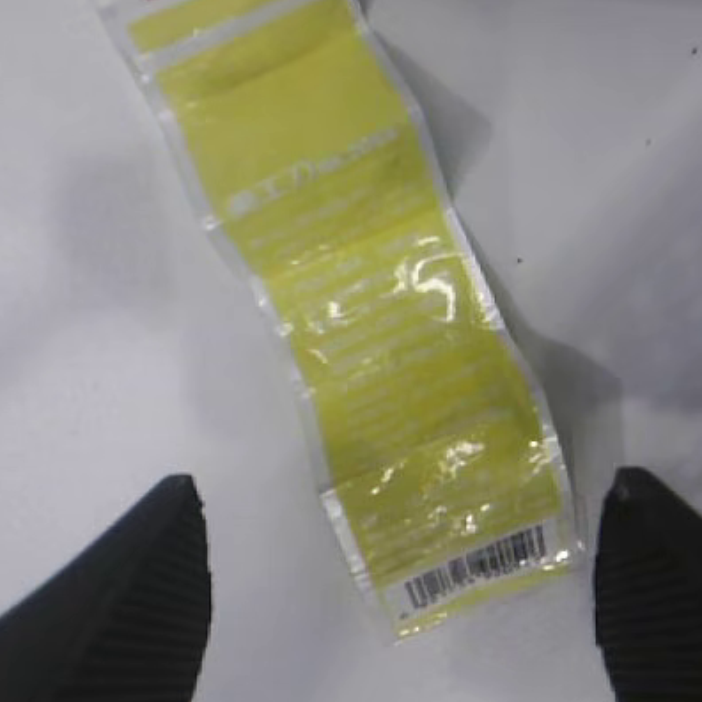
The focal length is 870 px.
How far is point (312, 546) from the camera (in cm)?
15.7
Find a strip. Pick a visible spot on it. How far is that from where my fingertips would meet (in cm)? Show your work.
Where the fingertips would meet: at (398, 498), depth ≈ 12.1 cm
Strip: at (371, 316), depth ≈ 14.9 cm
Forward = object depth − fingertip depth = 14.9 − 12.1 = 2.8 cm
Right of the fingertips ≈ -0.5 cm
Down from the fingertips ≈ -2.5 cm
Distance = √(forward² + right² + down²) = √(2.8² + (-0.5)² + (-2.5)²) = 3.8 cm
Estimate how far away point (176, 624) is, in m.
0.102
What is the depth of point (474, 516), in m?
0.148
